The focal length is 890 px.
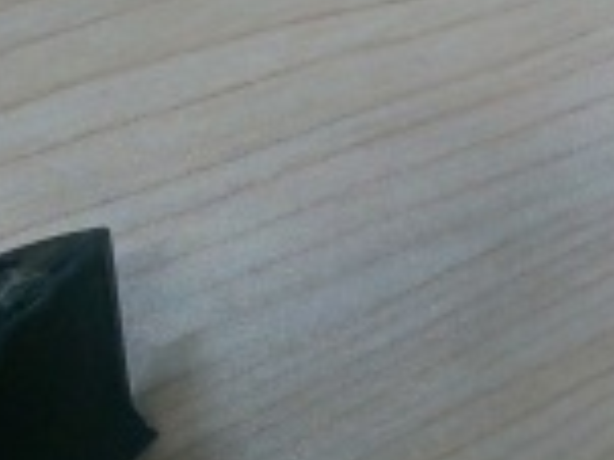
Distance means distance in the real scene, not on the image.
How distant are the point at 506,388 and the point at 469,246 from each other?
1.8 centimetres

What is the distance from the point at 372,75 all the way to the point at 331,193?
1.8cm

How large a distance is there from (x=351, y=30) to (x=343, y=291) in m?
0.038

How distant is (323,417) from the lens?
9.8cm

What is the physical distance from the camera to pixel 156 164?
0.115m

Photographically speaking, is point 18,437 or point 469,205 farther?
point 469,205

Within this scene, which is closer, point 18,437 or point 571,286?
point 18,437

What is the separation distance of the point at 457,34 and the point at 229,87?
31 mm

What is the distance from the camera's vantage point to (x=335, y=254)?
0.349 feet

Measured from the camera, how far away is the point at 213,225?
110 mm

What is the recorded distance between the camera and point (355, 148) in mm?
112

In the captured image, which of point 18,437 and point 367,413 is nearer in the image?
point 18,437

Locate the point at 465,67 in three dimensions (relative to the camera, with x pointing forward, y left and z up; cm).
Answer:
(11.5, -2.1, 2.2)

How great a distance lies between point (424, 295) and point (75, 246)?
3.9 cm

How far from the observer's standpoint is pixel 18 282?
77 millimetres

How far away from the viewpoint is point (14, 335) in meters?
0.072

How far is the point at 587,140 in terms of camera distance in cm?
10.8

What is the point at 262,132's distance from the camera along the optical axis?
11.5 centimetres

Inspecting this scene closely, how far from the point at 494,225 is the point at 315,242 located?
0.022 metres

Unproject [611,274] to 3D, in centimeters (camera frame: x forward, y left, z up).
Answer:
(10.0, -3.6, -0.5)

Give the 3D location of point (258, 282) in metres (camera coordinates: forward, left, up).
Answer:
(0.106, 0.005, -0.006)
